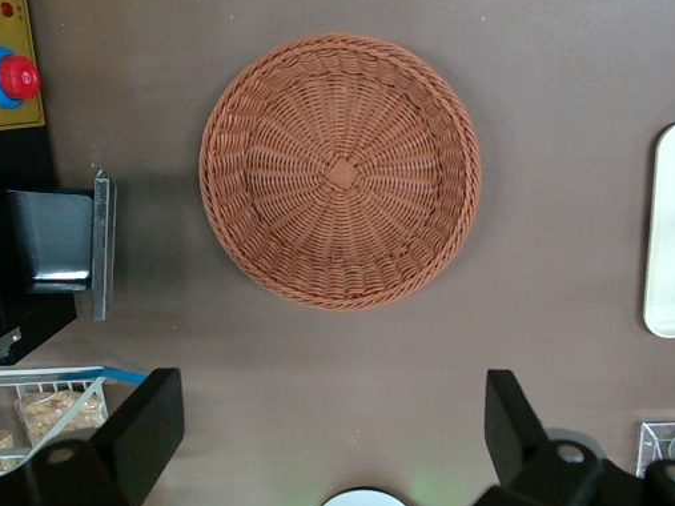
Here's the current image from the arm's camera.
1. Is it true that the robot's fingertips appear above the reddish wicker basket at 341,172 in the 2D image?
no
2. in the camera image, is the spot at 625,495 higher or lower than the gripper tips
lower
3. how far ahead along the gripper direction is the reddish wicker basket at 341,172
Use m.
0.423 m
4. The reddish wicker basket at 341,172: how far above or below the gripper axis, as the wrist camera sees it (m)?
0.027 m up
